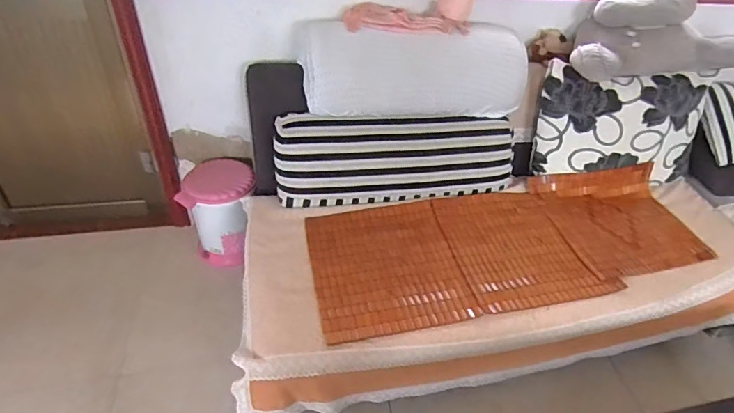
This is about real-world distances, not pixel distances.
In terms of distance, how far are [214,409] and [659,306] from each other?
1.292 meters

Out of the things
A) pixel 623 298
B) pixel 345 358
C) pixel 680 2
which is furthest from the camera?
pixel 680 2

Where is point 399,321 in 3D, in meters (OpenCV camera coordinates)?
(0.086, 0.296, 1.201)

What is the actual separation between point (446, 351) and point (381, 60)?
86.1 cm

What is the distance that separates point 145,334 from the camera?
1553mm

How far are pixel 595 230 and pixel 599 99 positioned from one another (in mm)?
444

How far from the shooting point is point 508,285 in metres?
1.318

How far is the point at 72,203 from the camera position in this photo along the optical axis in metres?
2.001

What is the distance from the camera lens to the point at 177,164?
1760mm

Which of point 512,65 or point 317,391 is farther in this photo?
point 512,65

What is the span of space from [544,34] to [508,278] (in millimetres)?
933

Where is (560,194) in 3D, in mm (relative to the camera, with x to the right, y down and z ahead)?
(710, -44, 1637)

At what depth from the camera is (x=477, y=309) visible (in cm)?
125.1

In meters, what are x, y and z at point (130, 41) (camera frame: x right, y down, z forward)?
(-0.740, -0.521, 1.506)

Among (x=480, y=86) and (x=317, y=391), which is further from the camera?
(x=480, y=86)

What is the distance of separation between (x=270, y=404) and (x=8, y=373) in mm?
837

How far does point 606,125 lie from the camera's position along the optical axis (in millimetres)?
1528

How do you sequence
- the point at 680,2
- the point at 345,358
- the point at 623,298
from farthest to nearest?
the point at 680,2 → the point at 623,298 → the point at 345,358

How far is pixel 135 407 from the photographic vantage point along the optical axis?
1.370 metres

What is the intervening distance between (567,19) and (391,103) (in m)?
0.794

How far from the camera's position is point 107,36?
5.234 feet

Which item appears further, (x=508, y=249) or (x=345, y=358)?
(x=508, y=249)

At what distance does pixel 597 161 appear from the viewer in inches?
62.77
